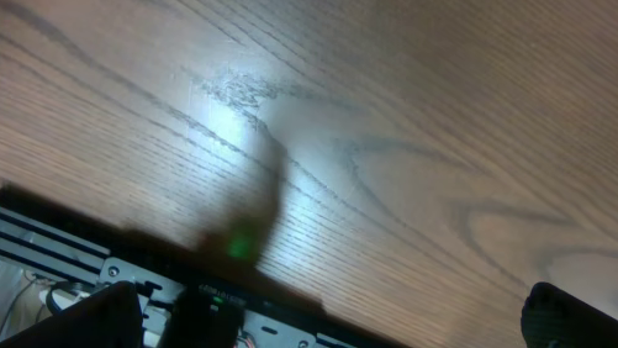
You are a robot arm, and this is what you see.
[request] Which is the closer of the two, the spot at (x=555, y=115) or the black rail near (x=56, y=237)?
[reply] The spot at (x=555, y=115) is nearer the lens.
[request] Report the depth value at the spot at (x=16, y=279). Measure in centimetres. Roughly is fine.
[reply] The spot at (x=16, y=279) sits about 40 cm away.
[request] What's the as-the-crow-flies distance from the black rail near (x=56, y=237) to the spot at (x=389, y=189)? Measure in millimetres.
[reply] 284 mm or so.
